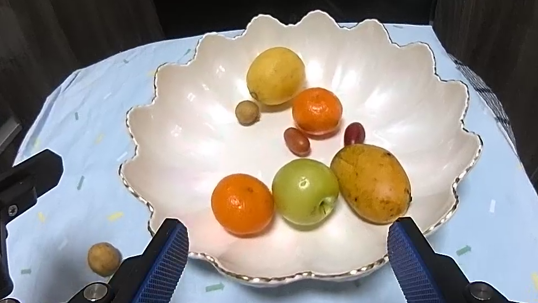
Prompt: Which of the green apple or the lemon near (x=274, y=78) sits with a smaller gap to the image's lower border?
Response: the green apple

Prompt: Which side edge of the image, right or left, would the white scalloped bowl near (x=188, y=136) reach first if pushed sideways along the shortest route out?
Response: left

